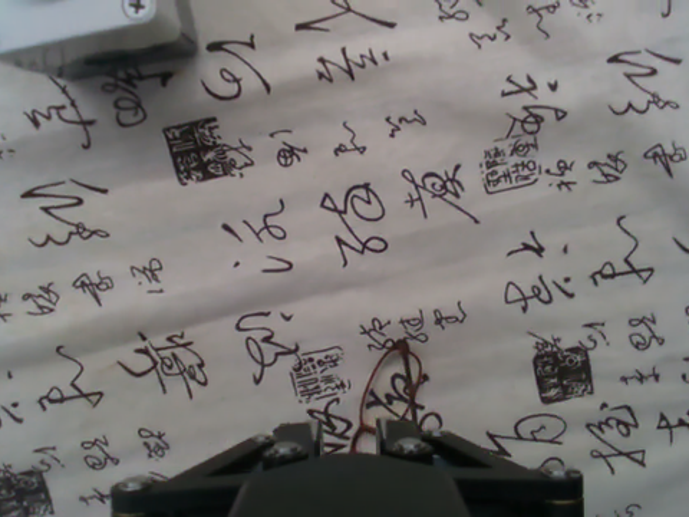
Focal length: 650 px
<question>Estimate the distance between the camera and point (259, 240).
a) 725 millimetres
b) 3138 millimetres
c) 349 millimetres
d) 1509 millimetres</question>
<answer>c</answer>
<question>At what distance from the camera does point (263, 361) appear?
a) 801 millimetres
b) 359 millimetres
c) 536 millimetres</question>
<answer>b</answer>
<question>What's the 3D distance point (259, 240) to point (263, 361)?
a) 67 millimetres
b) 607 millimetres
c) 291 millimetres
d) 140 millimetres</question>
<answer>a</answer>
<question>Estimate how far point (40, 336) lies from point (597, 45) in the physical scene.
a) 331 millimetres
b) 610 millimetres
c) 179 millimetres</question>
<answer>a</answer>
<question>Measure how far point (205, 247) and point (332, 273) are from each other.
a) 33 millimetres
b) 69 millimetres</question>
<answer>b</answer>
<question>Depth estimate for point (567, 356), please.
a) 359 millimetres
b) 206 millimetres</question>
<answer>a</answer>
<question>Is point (332, 273) less than 150 millimetres from the camera?
a) Yes
b) No</question>
<answer>b</answer>
